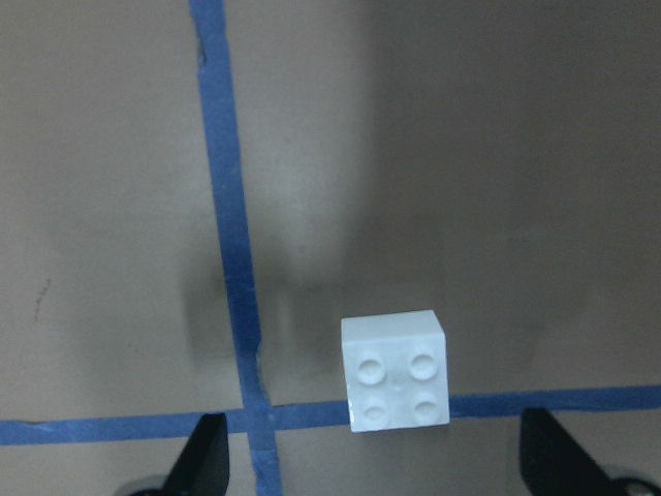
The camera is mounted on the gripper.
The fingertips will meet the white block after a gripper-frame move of 0.01 m right, 0.03 m up and 0.01 m back.
